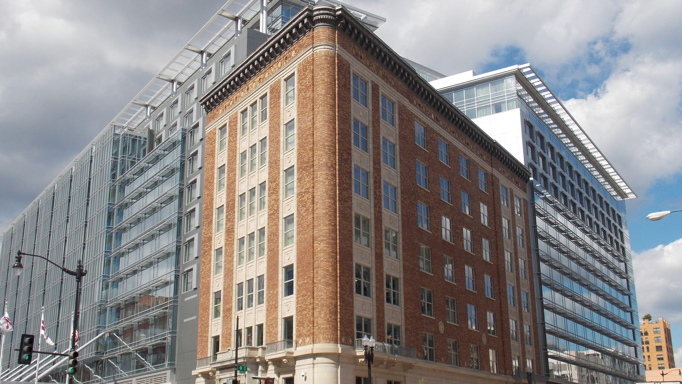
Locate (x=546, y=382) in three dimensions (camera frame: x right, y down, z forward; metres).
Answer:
(20.07, 18.57, 65.69)

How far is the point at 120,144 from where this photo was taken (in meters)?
76.1

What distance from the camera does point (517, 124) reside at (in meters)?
75.4

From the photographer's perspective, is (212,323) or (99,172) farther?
(99,172)

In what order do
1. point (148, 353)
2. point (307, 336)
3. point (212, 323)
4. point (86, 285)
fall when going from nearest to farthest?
point (307, 336) < point (212, 323) < point (148, 353) < point (86, 285)

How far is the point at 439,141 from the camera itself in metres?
55.2

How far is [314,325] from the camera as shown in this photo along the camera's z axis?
3844 centimetres

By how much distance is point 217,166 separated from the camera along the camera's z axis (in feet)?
170

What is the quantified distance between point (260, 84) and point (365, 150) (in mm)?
9845

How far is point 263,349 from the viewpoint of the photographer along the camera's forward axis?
40844 millimetres

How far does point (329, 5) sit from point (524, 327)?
1439 inches

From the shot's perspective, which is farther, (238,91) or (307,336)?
(238,91)

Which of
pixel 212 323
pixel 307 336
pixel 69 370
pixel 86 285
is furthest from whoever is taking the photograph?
pixel 86 285

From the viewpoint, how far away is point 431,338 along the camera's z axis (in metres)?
47.8

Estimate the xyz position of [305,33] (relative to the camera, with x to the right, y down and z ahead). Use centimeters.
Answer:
(-234, -1052, 4472)

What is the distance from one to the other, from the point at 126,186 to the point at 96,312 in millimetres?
13885

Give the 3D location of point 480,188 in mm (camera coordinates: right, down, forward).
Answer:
(12637, -328, 60938)

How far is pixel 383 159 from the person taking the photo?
46.3m

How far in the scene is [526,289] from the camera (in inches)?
2611

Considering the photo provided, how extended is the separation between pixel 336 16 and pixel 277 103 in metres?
7.11

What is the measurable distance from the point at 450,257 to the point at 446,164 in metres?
7.87

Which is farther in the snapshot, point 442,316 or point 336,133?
point 442,316

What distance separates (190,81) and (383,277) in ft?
114
